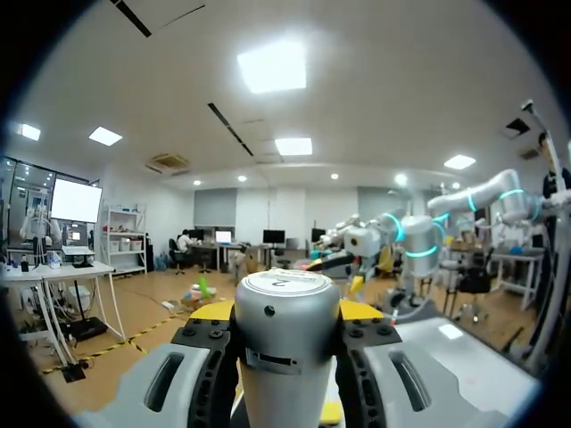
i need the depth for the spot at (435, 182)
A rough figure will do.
~4.2 metres
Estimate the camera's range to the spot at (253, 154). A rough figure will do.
~3.5 metres
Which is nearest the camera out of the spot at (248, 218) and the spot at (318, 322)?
the spot at (318, 322)
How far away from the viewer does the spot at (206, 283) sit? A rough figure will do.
~3.5 metres
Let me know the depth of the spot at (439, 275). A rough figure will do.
~2.9 metres
